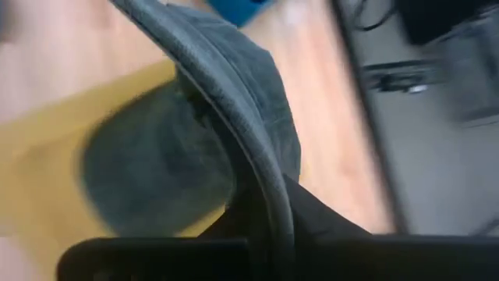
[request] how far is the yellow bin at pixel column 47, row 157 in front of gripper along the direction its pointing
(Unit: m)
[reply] Roughly 0.138 meters ahead of the tips.
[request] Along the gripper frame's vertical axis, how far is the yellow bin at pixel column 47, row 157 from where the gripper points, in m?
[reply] Move 0.049 meters down.
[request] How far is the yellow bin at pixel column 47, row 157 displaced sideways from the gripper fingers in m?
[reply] 0.215 meters left, approximately.
